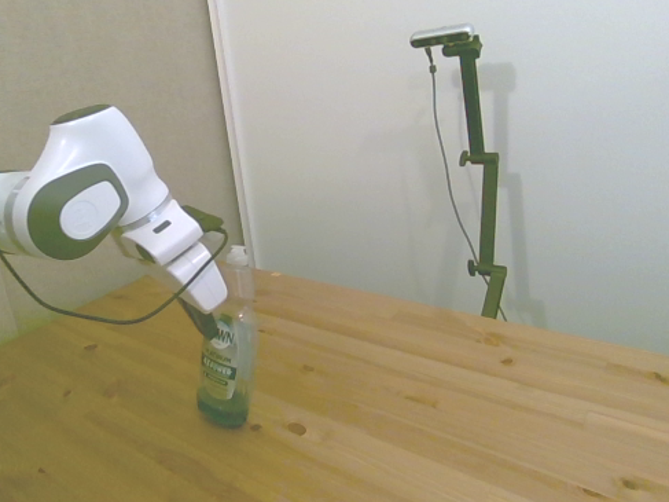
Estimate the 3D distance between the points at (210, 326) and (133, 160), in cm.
26.1
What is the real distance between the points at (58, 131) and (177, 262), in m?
0.188
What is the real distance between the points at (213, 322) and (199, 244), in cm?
16.2
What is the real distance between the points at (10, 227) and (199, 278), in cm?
20.2
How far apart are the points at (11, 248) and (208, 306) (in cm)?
21.9
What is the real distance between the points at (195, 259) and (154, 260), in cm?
4.5
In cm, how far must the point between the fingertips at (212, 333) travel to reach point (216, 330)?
1.2
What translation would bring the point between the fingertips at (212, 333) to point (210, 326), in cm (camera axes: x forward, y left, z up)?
-1.7, 0.0, 1.4
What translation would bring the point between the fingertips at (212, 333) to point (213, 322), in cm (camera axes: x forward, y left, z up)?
-1.6, -0.4, 1.9
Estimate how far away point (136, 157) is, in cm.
60.1
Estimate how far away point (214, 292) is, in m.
0.616
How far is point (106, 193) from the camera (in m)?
0.557
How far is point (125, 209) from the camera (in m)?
0.582
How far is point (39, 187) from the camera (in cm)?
52.7
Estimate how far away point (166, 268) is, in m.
0.599
